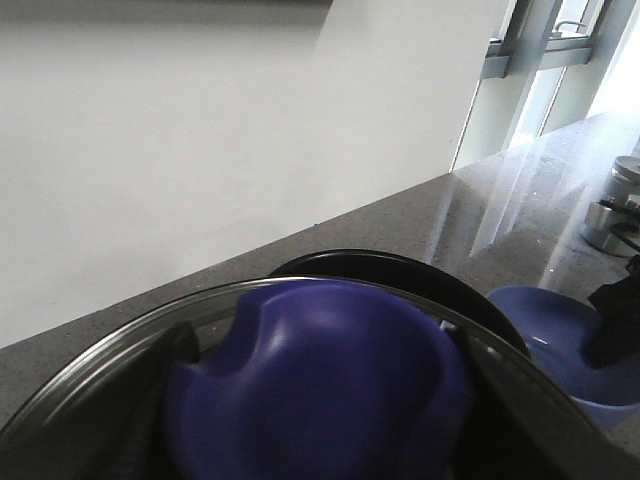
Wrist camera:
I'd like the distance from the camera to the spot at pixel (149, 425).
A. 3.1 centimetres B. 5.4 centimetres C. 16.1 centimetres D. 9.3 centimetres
D.
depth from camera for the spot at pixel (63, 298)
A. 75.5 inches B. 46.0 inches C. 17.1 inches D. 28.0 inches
C.
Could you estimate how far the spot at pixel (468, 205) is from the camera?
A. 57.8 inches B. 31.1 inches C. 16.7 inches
B.
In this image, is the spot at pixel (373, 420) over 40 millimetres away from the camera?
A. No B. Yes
B.
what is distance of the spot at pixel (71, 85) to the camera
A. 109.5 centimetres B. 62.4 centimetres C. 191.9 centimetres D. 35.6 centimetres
D.
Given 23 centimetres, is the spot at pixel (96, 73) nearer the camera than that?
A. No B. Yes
A.
